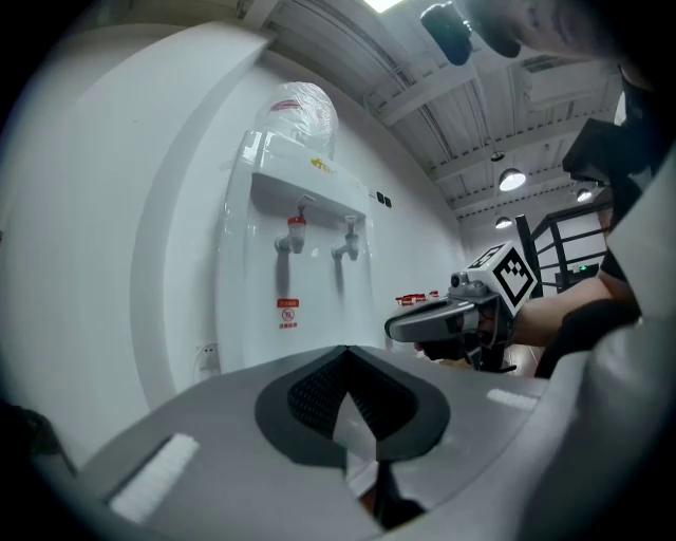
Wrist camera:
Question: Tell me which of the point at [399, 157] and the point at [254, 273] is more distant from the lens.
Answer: the point at [399, 157]

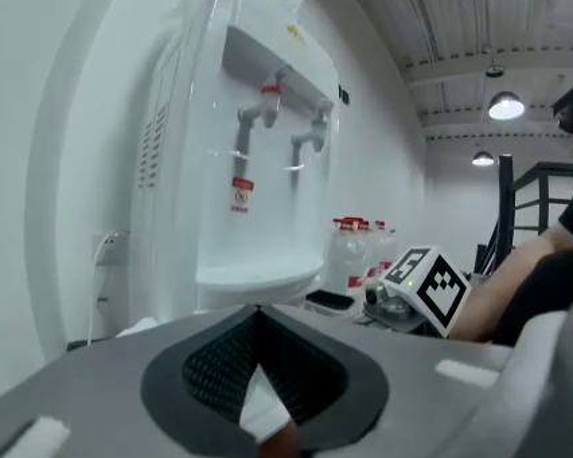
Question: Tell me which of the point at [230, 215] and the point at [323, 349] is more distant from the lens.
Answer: the point at [230, 215]

